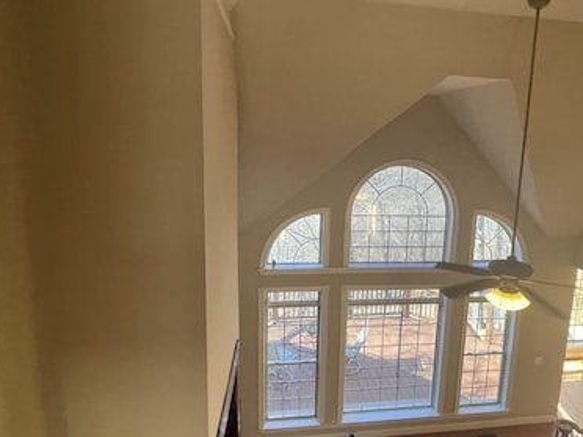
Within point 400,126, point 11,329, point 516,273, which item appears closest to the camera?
point 11,329

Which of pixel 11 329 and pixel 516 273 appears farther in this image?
pixel 516 273

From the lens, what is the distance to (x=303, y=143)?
3943mm

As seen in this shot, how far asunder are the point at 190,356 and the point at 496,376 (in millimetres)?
5847

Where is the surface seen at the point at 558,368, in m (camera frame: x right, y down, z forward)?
(4.02, 2.26, 6.08)

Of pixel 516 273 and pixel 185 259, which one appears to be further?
pixel 516 273

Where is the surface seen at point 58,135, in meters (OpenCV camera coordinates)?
(-0.80, -0.29, 1.63)

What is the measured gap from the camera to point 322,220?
18.4 ft

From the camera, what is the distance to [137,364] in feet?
5.88

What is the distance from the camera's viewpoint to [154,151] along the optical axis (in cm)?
165

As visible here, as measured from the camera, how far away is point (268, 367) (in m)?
5.88

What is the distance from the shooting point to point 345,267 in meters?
5.64

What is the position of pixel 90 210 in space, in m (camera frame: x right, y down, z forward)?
(-0.71, -0.03, 1.68)

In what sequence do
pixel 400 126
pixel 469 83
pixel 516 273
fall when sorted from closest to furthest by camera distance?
1. pixel 516 273
2. pixel 469 83
3. pixel 400 126

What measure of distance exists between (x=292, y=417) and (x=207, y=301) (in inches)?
187

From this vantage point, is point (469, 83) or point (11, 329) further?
point (469, 83)

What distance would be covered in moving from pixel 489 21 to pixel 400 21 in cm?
64

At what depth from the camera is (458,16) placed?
2.79m

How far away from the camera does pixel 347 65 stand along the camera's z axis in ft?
10.3

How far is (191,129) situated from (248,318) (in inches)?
166

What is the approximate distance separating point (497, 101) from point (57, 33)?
11.6 feet

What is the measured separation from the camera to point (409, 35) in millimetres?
2922

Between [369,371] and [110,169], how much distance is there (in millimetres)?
5324
